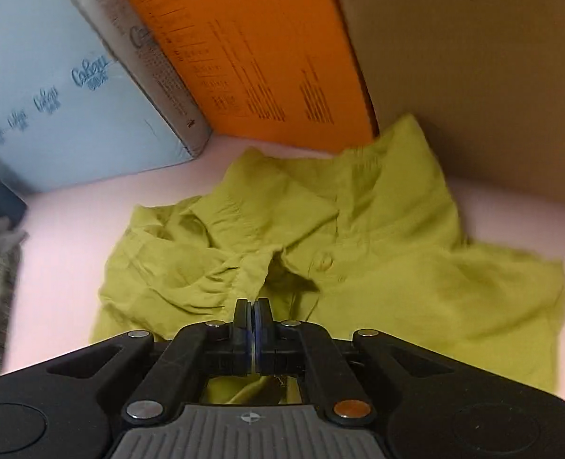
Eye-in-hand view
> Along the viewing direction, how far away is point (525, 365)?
11.9 cm
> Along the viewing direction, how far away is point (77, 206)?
40.8 cm
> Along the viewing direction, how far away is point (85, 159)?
38.1 cm
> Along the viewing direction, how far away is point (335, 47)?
18.7 cm
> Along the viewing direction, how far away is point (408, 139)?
18.6 cm
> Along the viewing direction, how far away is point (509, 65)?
13.0 cm
